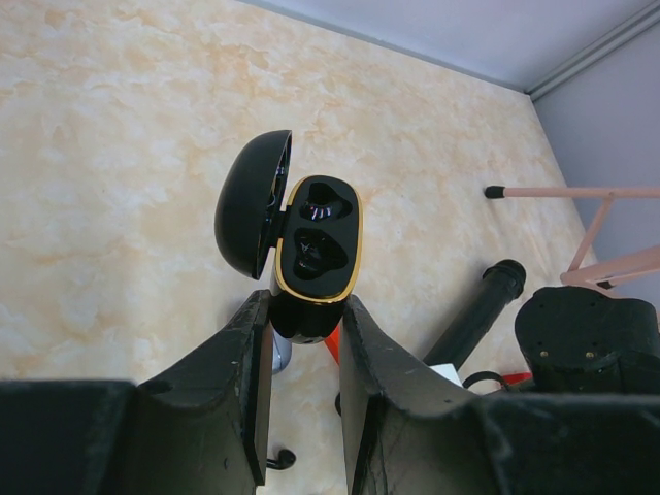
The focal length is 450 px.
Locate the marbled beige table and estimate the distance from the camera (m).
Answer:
[45, 155], 0.326 m

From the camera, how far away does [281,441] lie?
14.10 inches

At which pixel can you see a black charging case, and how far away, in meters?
(318, 241), 0.125 meters

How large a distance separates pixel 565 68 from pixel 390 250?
652mm

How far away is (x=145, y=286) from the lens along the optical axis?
0.337m

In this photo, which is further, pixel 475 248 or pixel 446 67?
pixel 446 67

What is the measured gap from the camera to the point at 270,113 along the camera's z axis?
48.0cm

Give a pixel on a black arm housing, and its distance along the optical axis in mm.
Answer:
(590, 339), 251 mm

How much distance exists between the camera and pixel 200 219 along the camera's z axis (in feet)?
1.264

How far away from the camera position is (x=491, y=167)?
0.721 m

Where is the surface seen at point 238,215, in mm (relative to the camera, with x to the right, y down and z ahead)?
(-23, -8, 111)

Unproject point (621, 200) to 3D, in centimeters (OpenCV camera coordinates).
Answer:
(53.4, -8.6, 84.5)

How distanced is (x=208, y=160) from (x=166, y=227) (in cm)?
8.4

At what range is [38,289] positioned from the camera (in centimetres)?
29.3

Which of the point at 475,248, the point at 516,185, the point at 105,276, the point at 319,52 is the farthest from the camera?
the point at 516,185

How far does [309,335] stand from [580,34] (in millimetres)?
930

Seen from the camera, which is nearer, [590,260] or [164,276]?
[164,276]

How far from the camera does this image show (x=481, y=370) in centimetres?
53.3

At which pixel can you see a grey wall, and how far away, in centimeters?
[499, 26], 74.2 centimeters

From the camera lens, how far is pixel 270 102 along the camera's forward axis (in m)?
0.486

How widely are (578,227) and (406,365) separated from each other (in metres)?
0.860
